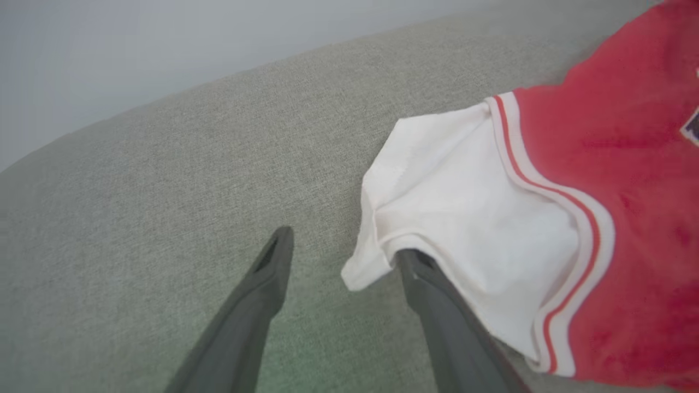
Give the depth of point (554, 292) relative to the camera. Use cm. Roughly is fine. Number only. 11
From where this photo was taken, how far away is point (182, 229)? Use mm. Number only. 163
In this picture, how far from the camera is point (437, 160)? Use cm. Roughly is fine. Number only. 14
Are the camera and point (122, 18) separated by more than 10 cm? Yes
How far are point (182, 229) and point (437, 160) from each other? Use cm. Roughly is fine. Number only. 16
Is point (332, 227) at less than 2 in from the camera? No
